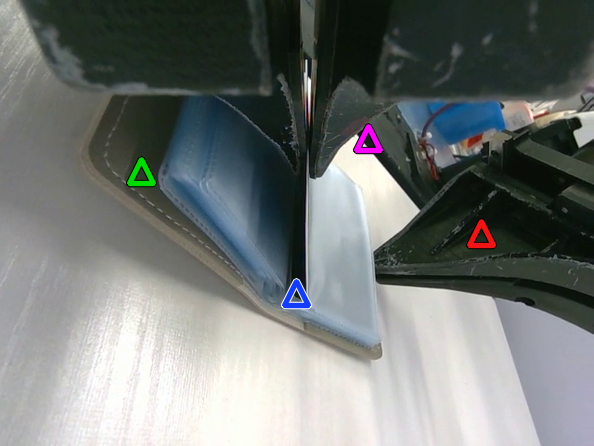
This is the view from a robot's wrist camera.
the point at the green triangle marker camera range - 104 mm
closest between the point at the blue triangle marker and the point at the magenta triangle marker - the point at the blue triangle marker
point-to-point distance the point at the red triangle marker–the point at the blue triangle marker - 117 mm
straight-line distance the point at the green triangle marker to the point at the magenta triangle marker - 250 mm
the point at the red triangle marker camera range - 191 mm
